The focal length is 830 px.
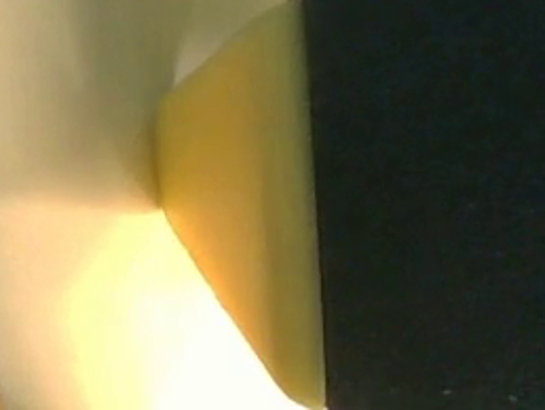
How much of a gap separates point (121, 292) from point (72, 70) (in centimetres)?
2.9

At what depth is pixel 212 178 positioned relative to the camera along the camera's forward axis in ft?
0.276

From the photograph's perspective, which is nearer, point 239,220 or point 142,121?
point 239,220

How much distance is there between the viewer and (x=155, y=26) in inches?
3.93

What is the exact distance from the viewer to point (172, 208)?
0.099m

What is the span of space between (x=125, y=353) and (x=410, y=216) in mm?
54

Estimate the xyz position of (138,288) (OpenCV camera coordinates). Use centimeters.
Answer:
(-1.7, 1.1, 10.5)

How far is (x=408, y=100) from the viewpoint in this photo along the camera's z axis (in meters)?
0.061

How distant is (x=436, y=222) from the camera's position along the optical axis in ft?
0.204

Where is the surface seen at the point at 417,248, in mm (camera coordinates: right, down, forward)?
(10, 3, 64)

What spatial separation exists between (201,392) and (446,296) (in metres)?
0.067

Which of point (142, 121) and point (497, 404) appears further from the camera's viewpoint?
point (142, 121)

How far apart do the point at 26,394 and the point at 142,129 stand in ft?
0.114

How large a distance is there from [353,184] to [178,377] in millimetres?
60

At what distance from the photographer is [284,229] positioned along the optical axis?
0.232 feet

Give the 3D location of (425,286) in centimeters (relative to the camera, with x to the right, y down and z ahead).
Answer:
(1.1, 0.6, 6.4)

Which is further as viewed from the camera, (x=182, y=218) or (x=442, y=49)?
(x=182, y=218)

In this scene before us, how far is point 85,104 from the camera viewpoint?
9.2cm

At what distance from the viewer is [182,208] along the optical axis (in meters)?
0.095

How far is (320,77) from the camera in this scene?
66 mm
